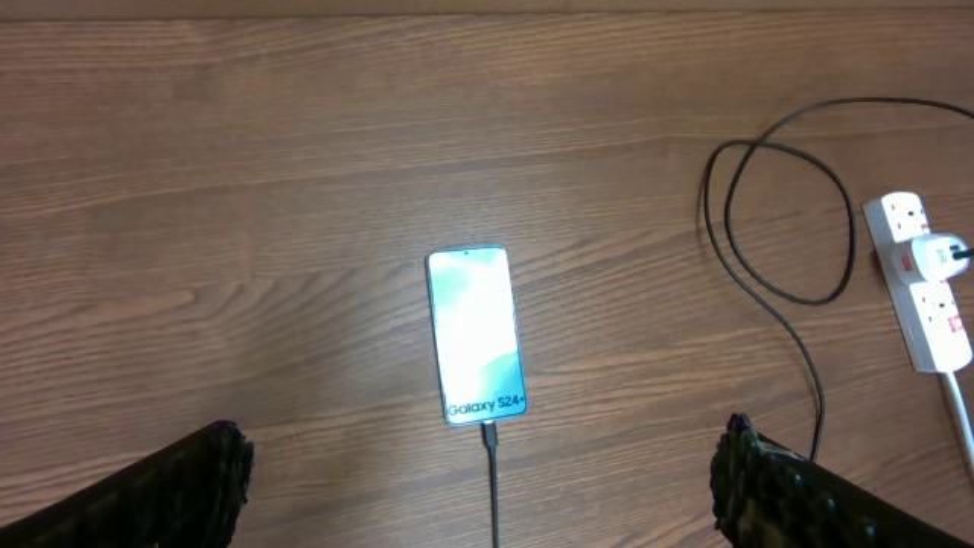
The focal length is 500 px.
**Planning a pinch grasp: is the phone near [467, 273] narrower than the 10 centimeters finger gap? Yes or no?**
yes

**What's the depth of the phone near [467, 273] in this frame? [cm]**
about 46.2 centimeters

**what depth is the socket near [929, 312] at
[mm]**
about 548 millimeters

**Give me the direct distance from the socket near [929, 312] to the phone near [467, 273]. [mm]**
about 522 millimeters

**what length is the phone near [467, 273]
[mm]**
about 156 millimeters

